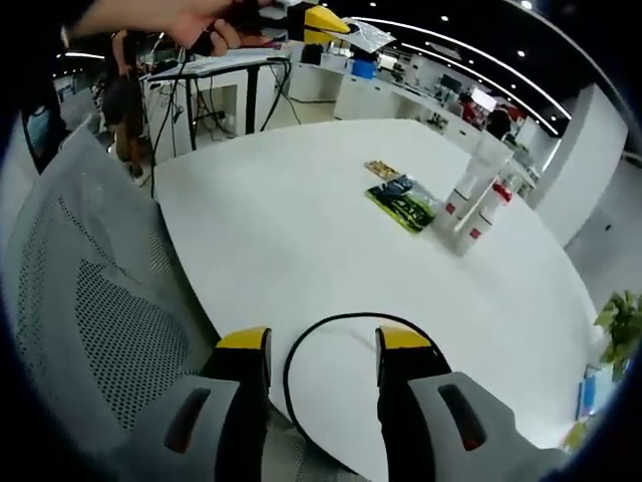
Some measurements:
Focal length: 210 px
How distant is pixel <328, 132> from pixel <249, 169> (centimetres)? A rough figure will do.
Roughly 29 centimetres.

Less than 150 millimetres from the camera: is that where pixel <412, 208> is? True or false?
False

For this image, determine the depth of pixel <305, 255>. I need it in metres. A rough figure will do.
It's 0.26 metres away.

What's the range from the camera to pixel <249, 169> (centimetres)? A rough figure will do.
Somewhere near 36 centimetres.

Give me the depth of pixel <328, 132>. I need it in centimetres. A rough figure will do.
Roughly 54 centimetres from the viewpoint.

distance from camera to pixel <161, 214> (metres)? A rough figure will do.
About 0.25 metres.

